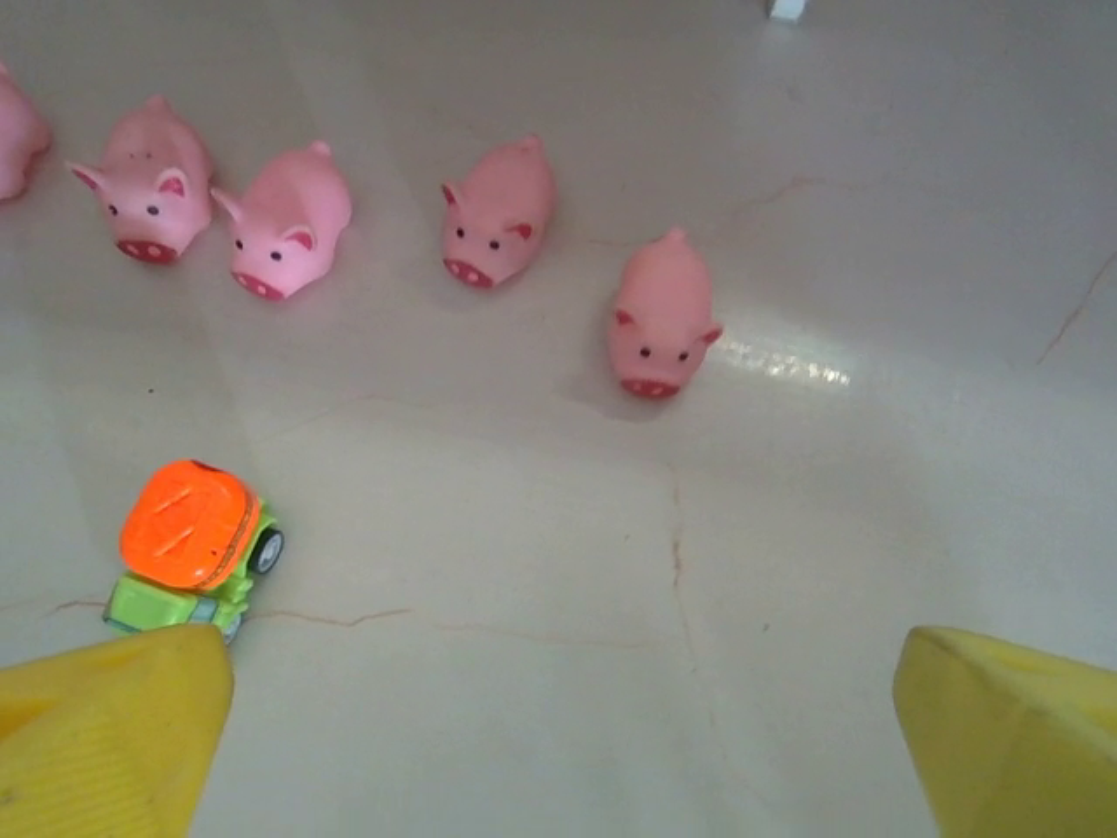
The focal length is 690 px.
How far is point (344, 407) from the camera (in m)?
0.210
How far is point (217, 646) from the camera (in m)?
0.092
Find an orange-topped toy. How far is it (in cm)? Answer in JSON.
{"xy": [199, 531], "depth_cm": 16.1}
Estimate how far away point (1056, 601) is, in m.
0.204
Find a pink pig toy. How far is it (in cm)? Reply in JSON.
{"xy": [498, 210], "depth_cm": 20.7}
